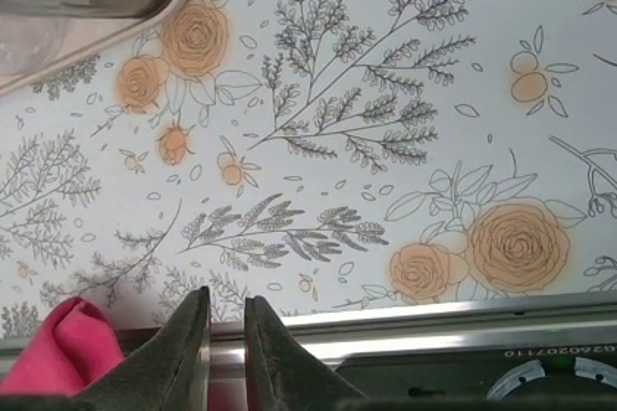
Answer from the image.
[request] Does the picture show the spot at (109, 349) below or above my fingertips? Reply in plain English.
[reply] The spot at (109, 349) appears below the fingertips in the picture.
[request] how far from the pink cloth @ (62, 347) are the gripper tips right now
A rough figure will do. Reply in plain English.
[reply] It's 0.19 m.
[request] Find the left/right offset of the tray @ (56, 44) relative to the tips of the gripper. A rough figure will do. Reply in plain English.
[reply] 0.10 m left, more or less.
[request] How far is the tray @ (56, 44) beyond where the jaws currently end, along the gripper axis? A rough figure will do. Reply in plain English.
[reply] Close to 0.21 m.
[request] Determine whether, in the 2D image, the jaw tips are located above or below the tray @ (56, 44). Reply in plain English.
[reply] In the 2D image, the jaw tips are below the tray @ (56, 44).
